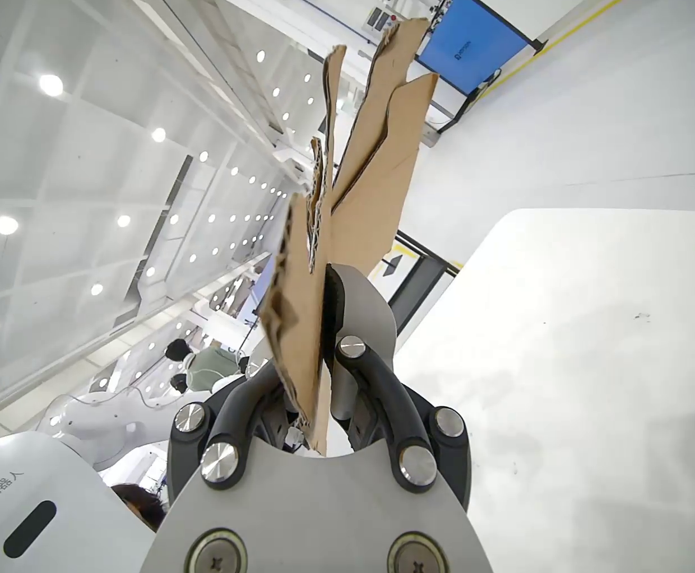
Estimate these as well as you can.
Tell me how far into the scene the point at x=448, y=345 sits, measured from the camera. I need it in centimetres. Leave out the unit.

55.7

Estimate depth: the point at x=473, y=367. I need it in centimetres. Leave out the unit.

46.4

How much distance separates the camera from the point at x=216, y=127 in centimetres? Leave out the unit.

398.3

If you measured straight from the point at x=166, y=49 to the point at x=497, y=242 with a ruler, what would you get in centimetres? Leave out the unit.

408.6

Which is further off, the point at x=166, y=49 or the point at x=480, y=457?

point at x=166, y=49

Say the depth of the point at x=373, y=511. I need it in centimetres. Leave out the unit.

5.4

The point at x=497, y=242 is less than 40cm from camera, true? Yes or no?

No.

